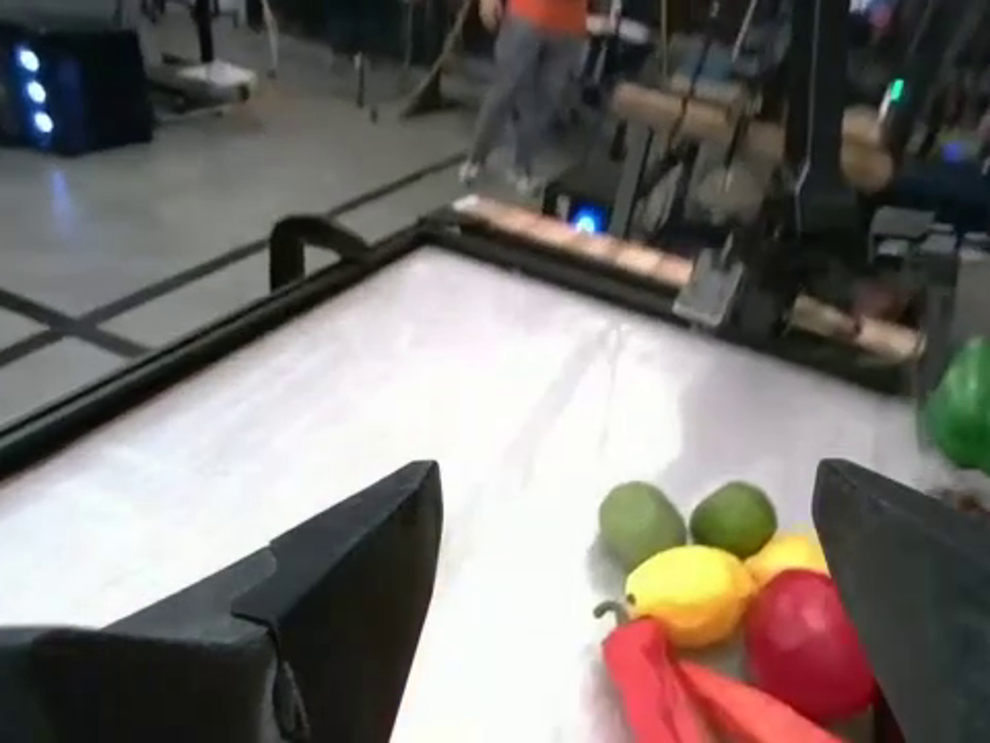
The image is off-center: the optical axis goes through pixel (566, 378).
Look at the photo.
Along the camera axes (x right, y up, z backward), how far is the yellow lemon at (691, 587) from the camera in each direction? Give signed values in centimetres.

(6.2, -10.4, -33.2)

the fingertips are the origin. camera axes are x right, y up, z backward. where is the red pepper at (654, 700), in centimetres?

(2.8, -12.1, -17.9)

